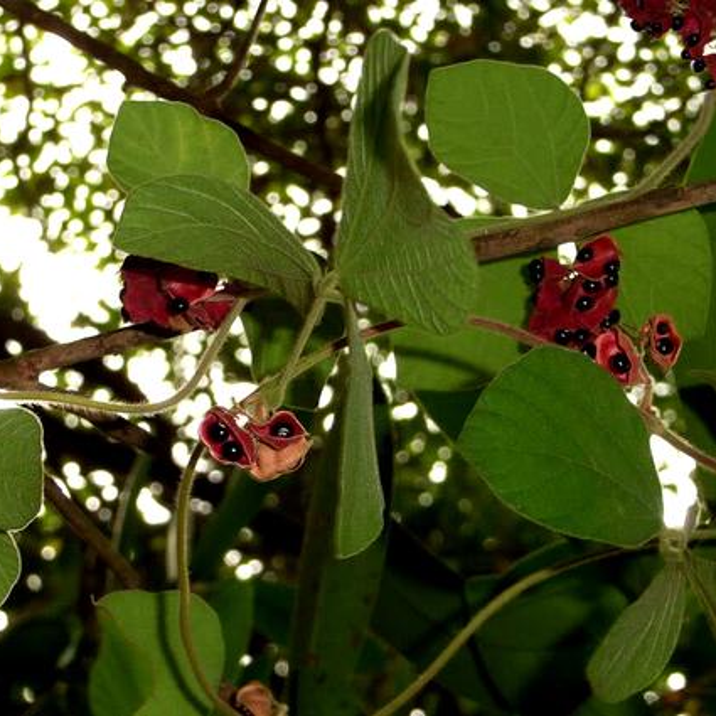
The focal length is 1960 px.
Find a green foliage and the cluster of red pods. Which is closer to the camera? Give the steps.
Green foliage: pixel (398, 211), depth ~ 37.6 cm
Cluster of red pods: pixel (597, 314), depth ~ 48.3 cm
Depths: 37.6 < 48.3
Closer: green foliage
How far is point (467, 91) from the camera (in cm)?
46.9
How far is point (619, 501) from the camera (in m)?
0.473
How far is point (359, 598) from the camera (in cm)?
62.9
